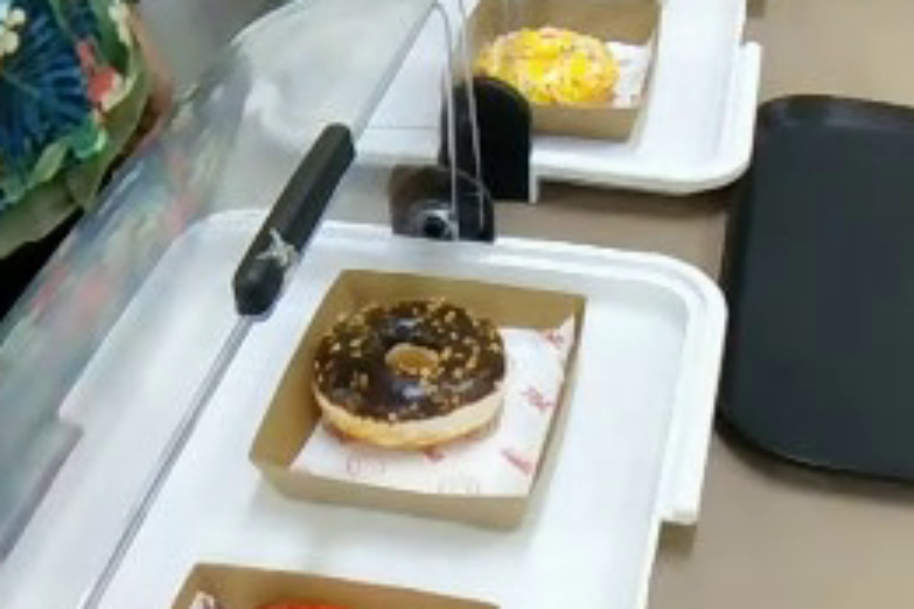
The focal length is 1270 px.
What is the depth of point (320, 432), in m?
0.595
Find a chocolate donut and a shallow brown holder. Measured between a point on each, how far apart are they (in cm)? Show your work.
Chocolate donut: at (411, 372), depth: about 59.9 cm
Shallow brown holder: at (513, 306), depth: about 64.4 cm
Gap across the image: about 6.3 cm
Depth gap = 64.4 - 59.9 = 4.5 cm
Straight-line distance = sqrt(gap across the image^2 + depth gap^2) = sqrt(6.3^2 + 4.5^2) = 7.7 cm
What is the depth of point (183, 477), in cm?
59.1
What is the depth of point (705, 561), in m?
0.543
